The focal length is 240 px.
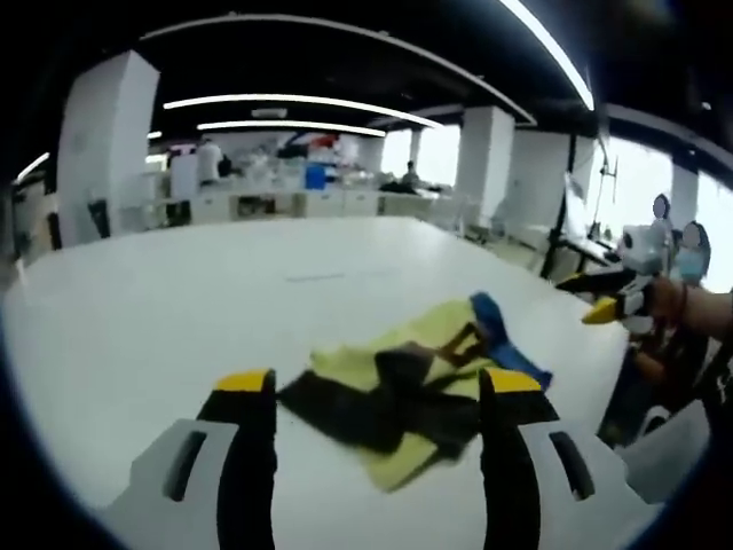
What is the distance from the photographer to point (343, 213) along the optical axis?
2.467 m

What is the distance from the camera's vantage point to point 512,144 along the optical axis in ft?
12.915

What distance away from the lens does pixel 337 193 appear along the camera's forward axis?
93.06 inches

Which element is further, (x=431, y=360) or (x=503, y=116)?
(x=503, y=116)

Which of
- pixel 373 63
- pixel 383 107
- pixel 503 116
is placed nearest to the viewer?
pixel 373 63

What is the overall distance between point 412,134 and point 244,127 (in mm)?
4456

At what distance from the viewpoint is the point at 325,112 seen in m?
5.407

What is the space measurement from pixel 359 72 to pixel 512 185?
11.789 feet

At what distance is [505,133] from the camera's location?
11.886ft

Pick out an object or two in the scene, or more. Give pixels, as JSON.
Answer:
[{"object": "white table", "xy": [160, 298]}]

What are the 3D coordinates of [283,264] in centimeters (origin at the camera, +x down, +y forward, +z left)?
(-1.2, 57.3, 22.6)

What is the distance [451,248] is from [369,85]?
4.412 m

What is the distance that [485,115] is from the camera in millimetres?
3507

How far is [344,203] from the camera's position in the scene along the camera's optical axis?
95.87 inches

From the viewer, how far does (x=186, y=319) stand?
32.0cm

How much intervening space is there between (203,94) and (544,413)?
18.336 feet

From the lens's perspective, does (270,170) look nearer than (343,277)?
No

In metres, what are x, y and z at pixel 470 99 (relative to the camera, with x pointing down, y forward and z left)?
(-3.182, 3.498, -1.788)
